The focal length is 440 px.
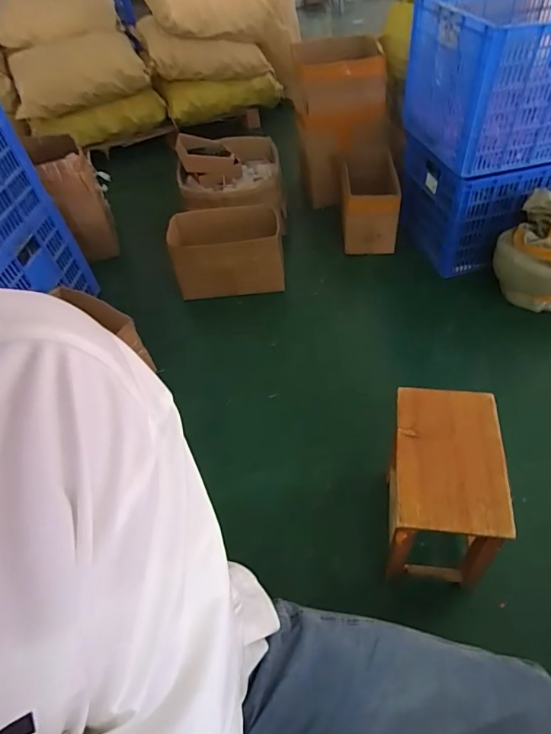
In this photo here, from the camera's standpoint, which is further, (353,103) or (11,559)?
(353,103)

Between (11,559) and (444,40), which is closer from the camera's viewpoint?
(11,559)

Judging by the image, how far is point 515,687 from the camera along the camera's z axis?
465 millimetres

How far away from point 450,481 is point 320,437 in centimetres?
55.1

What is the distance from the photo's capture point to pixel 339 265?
1.785 metres

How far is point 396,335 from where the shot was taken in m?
1.516

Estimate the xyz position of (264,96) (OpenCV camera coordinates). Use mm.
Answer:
(-39, -1387, 2347)

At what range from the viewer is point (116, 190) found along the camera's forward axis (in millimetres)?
2037

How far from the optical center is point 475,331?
149.8 cm

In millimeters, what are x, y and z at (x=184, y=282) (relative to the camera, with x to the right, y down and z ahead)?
(-311, -296, 1628)

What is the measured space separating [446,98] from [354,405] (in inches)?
40.02

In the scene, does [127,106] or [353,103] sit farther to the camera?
[127,106]

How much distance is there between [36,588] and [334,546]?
1.056m

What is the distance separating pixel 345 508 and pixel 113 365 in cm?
108.0

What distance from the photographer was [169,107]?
7.369 ft

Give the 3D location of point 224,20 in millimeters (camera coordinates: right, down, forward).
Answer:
(-213, -1569, 2098)

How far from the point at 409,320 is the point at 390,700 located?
1257mm

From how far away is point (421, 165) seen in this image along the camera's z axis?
5.222 ft

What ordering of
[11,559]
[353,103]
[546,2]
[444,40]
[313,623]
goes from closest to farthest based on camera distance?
1. [11,559]
2. [313,623]
3. [444,40]
4. [546,2]
5. [353,103]

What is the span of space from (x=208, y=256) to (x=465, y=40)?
3.216 ft

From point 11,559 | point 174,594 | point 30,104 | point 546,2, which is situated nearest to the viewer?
point 11,559

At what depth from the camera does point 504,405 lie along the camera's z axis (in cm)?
137.5

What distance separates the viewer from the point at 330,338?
1.528 meters
